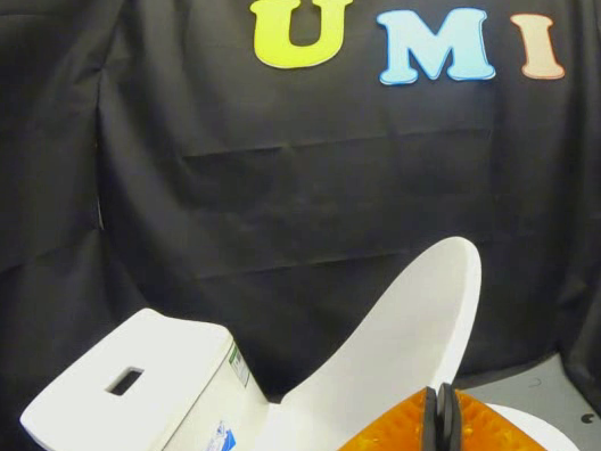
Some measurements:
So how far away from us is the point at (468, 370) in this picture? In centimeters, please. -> 107.6 centimeters
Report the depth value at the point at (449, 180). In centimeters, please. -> 100.5 centimeters
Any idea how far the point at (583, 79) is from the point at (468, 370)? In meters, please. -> 1.219 meters
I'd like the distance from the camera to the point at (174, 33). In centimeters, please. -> 103.2 centimeters
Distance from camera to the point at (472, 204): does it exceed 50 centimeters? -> yep
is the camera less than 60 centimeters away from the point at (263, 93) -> nope
